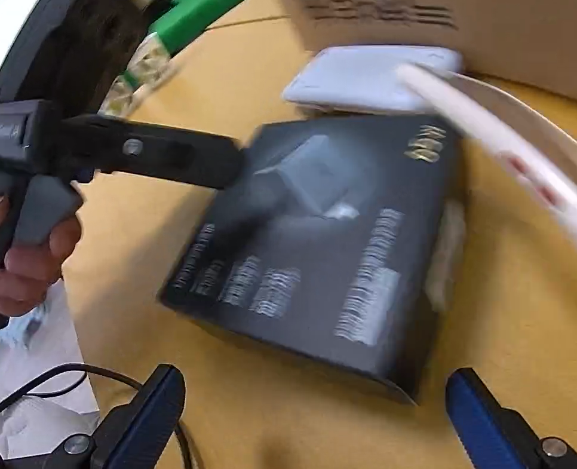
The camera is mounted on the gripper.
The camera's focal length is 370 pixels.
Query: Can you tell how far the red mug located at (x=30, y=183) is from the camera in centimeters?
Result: I can't answer that: there isn't a red mug in the photo.
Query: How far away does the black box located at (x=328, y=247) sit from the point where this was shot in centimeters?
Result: ~12.7 cm
